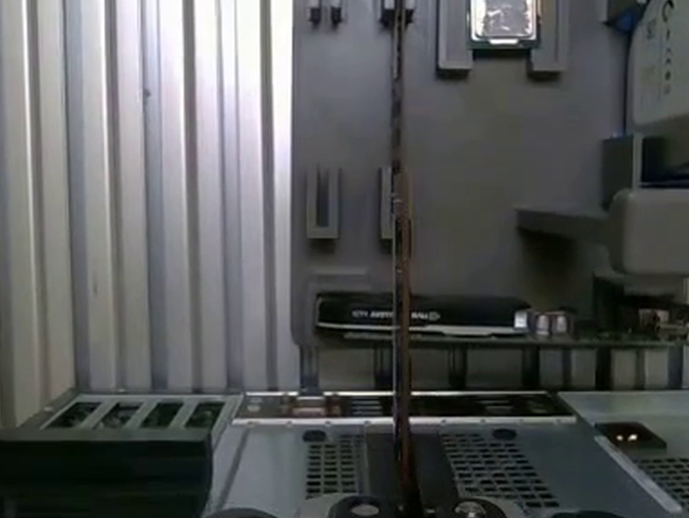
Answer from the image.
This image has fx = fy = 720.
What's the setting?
A hardware workstation with grey plastic holders
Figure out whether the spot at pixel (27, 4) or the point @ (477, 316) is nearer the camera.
Pretty sure it's the point @ (477, 316).
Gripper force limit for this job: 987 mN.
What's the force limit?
987 mN
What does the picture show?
A thin board seen edge-on, held upright in front of a grey plastic panel with slots and a silvery chip, with ridged metal on the left and computer-like hardware below.
